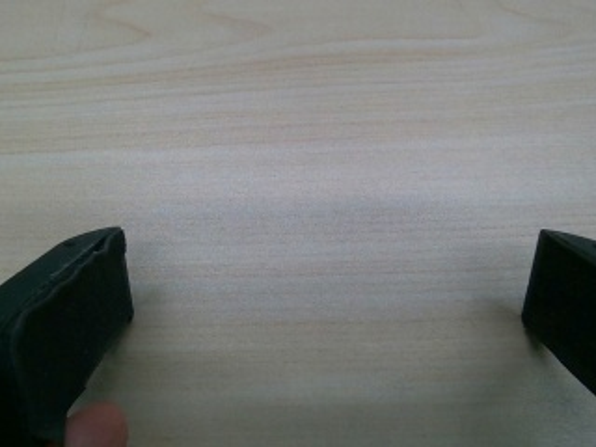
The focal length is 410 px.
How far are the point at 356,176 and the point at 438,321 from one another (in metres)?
0.045

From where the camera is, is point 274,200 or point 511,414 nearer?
point 511,414

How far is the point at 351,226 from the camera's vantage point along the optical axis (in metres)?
0.110

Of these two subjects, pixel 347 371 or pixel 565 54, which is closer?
pixel 347 371

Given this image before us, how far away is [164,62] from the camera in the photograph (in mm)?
134

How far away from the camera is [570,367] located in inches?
2.99

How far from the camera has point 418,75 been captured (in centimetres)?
13.4

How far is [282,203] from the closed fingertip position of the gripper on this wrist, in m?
0.018

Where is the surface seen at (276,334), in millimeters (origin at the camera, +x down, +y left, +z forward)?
(27, 5, 97)

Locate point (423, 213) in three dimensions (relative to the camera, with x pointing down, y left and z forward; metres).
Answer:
(-0.003, -0.034, 0.112)

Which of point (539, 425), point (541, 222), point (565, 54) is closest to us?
point (539, 425)

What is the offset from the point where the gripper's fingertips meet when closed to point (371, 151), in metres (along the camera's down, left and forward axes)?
(-0.029, -0.014, 0.007)

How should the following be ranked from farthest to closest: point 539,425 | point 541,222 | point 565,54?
point 565,54 > point 541,222 > point 539,425

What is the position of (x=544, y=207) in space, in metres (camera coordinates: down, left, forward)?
(-0.004, -0.068, 0.113)

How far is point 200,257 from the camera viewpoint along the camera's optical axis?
0.106 m

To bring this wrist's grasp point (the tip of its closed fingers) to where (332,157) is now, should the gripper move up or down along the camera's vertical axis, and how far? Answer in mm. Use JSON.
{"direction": "up", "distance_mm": 27}

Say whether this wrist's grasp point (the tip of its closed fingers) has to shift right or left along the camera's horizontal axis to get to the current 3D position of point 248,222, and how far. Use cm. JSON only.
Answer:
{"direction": "left", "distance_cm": 2.1}

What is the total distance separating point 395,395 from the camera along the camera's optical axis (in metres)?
0.092

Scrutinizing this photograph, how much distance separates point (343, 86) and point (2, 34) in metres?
0.120

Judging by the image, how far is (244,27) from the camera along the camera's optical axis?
5.60 inches

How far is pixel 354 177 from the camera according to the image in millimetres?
116

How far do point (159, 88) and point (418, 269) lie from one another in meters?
0.097

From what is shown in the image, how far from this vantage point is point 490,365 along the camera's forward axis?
9.5 cm

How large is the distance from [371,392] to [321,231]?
4.1cm

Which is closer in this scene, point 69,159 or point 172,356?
point 172,356

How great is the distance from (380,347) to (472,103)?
0.272 feet

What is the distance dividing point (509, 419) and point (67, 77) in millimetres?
158
